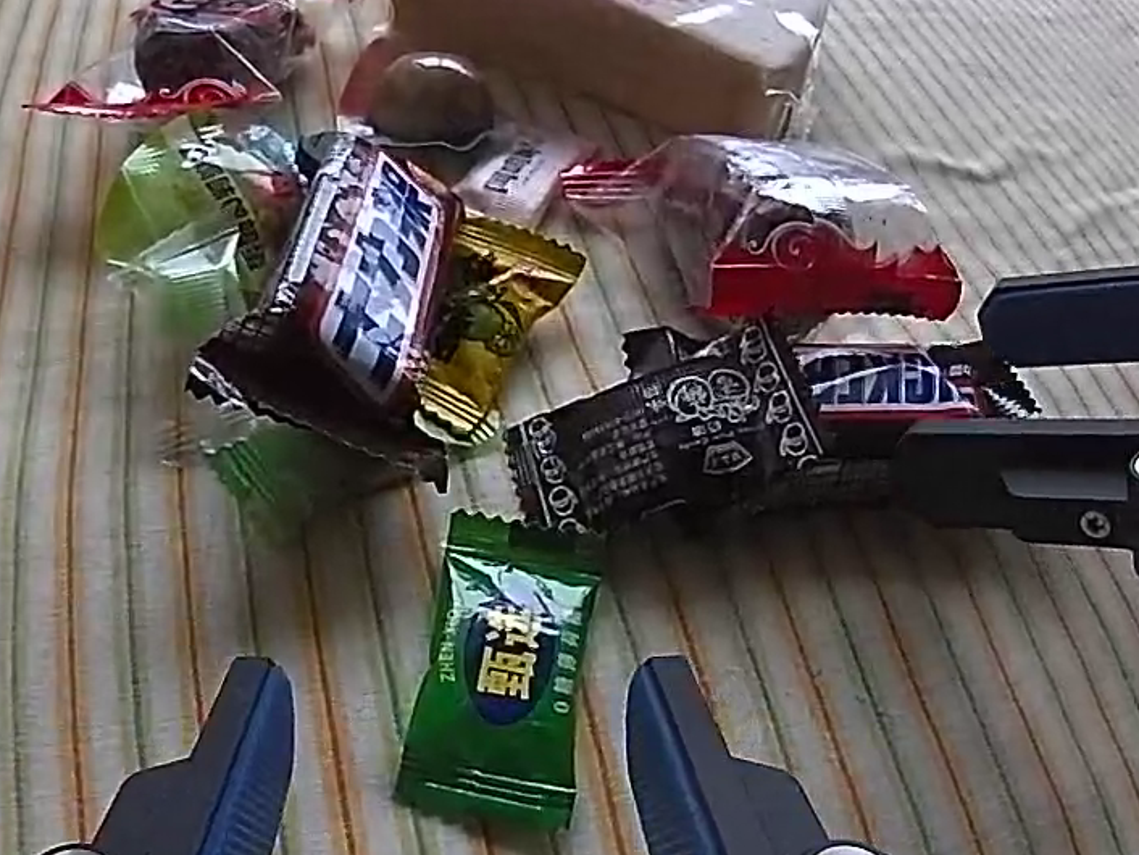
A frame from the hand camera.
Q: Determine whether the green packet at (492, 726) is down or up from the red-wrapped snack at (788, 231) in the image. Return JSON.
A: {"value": "down"}
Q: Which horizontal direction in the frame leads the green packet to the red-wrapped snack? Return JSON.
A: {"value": "right"}
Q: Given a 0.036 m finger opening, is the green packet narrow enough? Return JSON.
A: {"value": true}
